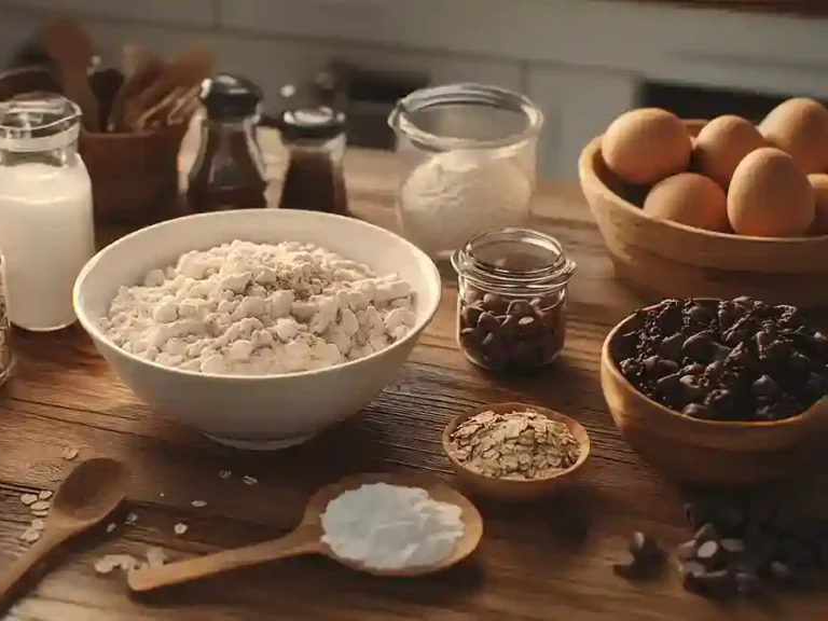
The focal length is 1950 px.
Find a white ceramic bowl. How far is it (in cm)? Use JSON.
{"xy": [256, 395], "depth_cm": 106.1}
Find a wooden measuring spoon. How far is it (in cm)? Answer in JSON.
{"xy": [313, 537], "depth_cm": 102.8}
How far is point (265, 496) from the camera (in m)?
1.074
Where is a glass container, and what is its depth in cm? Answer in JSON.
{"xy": [40, 207], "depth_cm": 121.5}
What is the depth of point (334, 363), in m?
1.087
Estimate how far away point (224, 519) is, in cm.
105.8
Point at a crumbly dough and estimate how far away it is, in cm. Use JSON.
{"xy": [260, 311], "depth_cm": 111.2}
